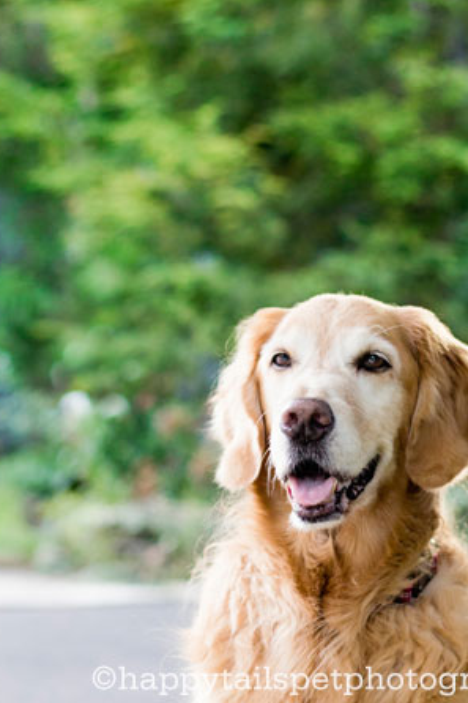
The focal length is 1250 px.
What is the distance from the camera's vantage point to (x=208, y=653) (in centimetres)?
243

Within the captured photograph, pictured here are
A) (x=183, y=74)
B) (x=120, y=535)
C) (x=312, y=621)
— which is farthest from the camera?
(x=183, y=74)

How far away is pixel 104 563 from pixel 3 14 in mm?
7744

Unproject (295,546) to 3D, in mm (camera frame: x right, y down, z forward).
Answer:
(120, 382, 2421)

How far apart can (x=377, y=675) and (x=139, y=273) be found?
7434mm

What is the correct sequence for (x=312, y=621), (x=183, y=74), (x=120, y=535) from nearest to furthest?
(x=312, y=621) < (x=120, y=535) < (x=183, y=74)

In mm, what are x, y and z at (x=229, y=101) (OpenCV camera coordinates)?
(-32, -1982, 10144)

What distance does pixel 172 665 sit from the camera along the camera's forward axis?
18.6ft

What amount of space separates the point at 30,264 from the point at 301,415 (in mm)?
11265

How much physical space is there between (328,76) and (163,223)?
204 cm

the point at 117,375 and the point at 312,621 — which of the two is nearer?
the point at 312,621

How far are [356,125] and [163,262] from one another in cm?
188

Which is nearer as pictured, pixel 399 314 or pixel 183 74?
pixel 399 314

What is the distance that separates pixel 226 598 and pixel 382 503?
1.19 feet

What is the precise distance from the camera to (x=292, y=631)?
2.36 meters

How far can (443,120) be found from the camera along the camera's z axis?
1017cm

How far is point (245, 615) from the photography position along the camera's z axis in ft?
7.95

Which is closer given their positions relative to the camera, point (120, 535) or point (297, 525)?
point (297, 525)

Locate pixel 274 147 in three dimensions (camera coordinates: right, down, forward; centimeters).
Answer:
(34, -165, 1026)

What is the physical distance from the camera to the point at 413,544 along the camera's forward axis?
2434mm

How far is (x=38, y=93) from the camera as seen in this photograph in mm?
12011

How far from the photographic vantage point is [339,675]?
7.56ft

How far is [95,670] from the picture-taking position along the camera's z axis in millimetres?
5666
